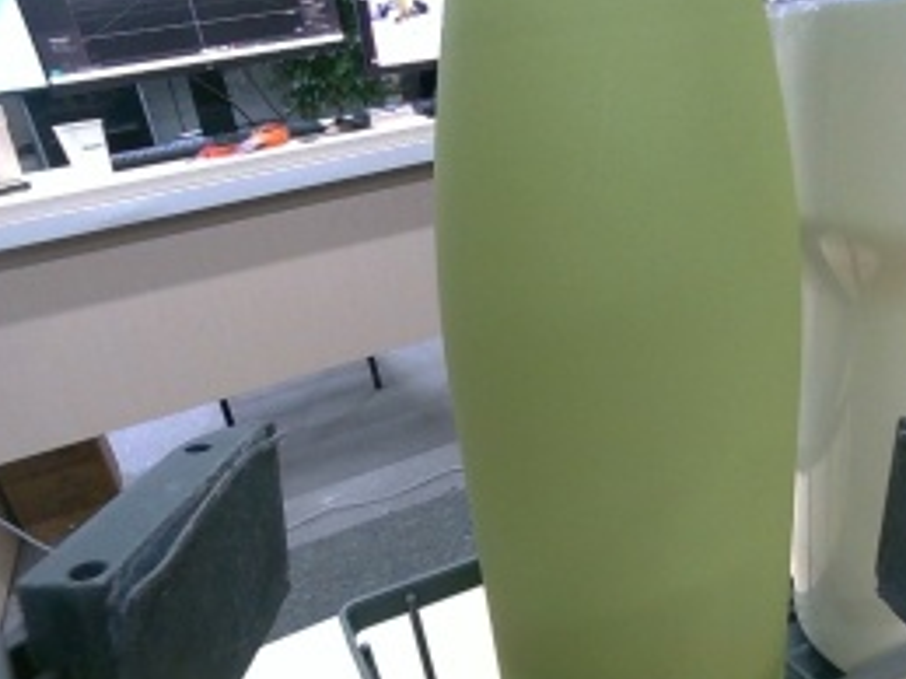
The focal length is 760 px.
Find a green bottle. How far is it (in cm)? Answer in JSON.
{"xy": [620, 264], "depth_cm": 11.5}
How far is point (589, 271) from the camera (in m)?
0.116
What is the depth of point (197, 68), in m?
1.569
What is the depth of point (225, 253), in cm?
134.5
